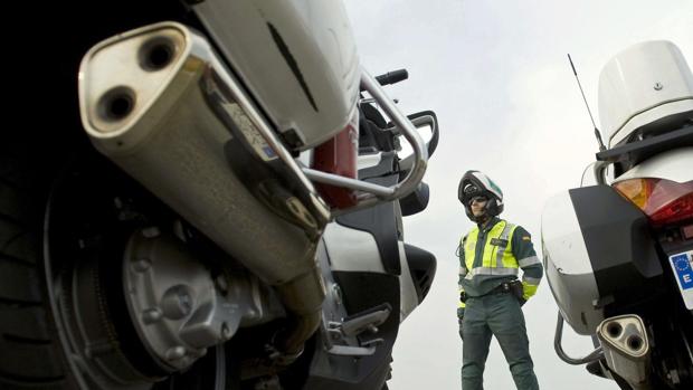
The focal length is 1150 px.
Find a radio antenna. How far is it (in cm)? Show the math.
Pixel: (587, 106)
Endpoints: (568, 54), (603, 151)
Apparent span = sqrt((603 - 568)^2 + (151 - 54)^2) = 103 px
Actual span: about 34.1 cm
Depth = focal length * actual span / apparent span = 1150 * 34.1 / 103 = 380.7 cm
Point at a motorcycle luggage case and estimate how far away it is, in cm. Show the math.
Pixel: (597, 255)
Endpoints: (587, 187), (605, 316)
Apparent span = sqrt((605 - 587)^2 + (316 - 187)^2) = 130 px
Actual span: about 37.3 cm
Depth = focal length * actual span / apparent span = 1150 * 37.3 / 130 = 330.0 cm
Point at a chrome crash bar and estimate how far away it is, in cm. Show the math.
Pixel: (371, 188)
Endpoints: (362, 208), (398, 108)
Apparent span = sqrt((398 - 362)^2 + (208 - 108)^2) = 106 px
Actual span: about 23.1 cm
Depth = focal length * actual span / apparent span = 1150 * 23.1 / 106 = 250.6 cm
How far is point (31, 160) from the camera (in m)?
2.149
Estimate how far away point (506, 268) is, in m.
5.747
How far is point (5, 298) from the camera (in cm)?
208.0
